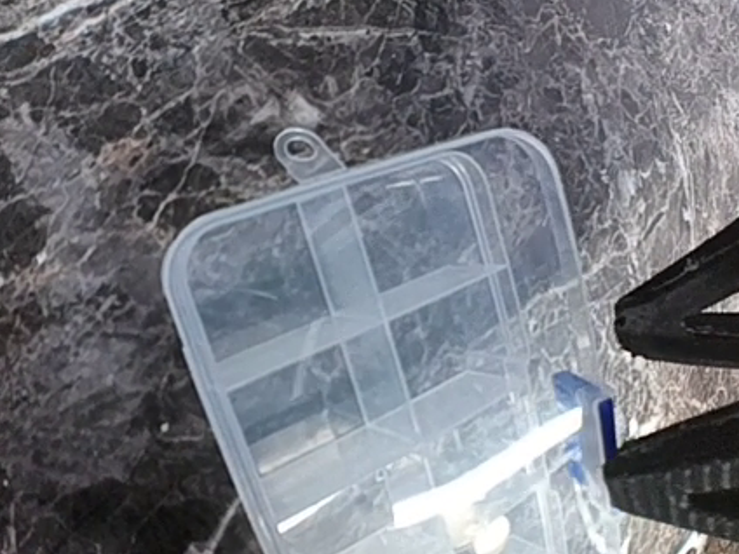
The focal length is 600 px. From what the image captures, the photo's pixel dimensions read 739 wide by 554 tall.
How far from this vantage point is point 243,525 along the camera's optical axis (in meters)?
0.110

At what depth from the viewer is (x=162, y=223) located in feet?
0.340

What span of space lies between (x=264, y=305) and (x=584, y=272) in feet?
0.311

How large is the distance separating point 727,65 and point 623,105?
0.100 m

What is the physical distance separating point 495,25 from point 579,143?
42mm

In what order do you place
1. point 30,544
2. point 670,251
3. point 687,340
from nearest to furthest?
point 30,544 → point 687,340 → point 670,251

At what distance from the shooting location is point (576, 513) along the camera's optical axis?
0.161 metres

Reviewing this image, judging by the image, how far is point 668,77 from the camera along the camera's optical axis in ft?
0.631

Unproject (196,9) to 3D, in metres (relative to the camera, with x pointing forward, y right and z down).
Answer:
(0.107, -0.034, -0.053)

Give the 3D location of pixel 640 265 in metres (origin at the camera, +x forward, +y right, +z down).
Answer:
(0.177, 0.086, -0.004)

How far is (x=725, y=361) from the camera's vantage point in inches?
4.85

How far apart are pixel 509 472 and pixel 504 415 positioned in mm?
16

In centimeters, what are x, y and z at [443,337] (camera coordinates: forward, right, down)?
(13.3, 1.7, 1.3)

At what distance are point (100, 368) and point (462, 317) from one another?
0.079 meters

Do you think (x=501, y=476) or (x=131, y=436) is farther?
(x=501, y=476)

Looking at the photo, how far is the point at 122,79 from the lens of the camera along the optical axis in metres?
0.100

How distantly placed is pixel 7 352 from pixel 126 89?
5.2cm

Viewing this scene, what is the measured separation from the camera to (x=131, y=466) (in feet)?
0.326

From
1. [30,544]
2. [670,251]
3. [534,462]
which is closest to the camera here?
[30,544]

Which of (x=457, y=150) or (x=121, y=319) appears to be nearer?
(x=121, y=319)

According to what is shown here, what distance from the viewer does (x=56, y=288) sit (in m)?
0.093

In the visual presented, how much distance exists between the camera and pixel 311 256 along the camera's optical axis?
117 millimetres

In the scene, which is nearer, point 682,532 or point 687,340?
point 687,340
